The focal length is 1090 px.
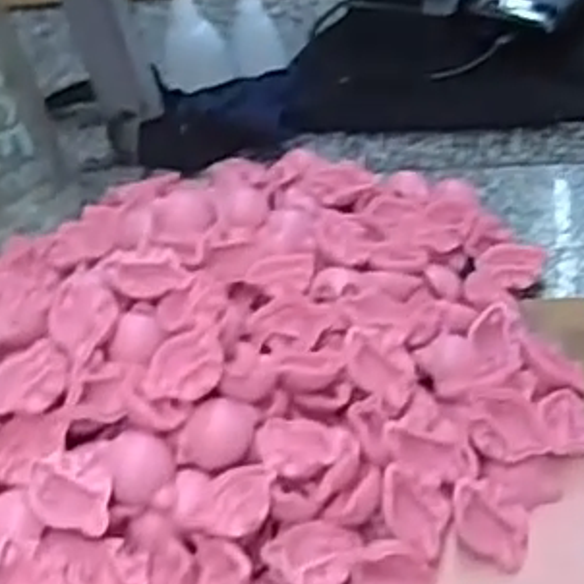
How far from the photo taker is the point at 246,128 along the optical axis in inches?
26.45

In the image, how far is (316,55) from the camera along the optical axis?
0.707 metres

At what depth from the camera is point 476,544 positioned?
43.6 cm

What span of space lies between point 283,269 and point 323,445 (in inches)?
3.75

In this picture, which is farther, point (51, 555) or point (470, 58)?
point (470, 58)

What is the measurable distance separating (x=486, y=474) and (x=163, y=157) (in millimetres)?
309

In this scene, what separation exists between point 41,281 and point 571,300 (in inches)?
10.05

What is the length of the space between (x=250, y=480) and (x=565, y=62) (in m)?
0.366

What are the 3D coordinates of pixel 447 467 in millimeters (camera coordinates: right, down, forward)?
(63, 71, 446)

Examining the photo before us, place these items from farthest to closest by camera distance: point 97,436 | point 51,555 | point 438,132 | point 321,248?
point 438,132
point 321,248
point 97,436
point 51,555

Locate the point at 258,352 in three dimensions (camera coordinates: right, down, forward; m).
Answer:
(-0.015, 0.026, 0.482)

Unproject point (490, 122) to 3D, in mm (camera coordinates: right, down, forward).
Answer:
(120, -102, 652)

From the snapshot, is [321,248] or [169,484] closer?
[169,484]

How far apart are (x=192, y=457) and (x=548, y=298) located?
0.669 ft

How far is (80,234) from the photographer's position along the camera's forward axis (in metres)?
0.535

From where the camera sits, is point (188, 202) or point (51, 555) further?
point (188, 202)

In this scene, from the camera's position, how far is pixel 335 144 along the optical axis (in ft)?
2.219

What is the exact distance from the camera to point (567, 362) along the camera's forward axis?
0.489m

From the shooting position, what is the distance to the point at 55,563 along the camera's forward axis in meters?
0.407

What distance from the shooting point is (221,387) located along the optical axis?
1.467 feet

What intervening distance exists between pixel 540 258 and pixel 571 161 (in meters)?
0.092

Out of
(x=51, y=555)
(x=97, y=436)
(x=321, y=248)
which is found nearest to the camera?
(x=51, y=555)

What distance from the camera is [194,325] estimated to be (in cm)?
45.2
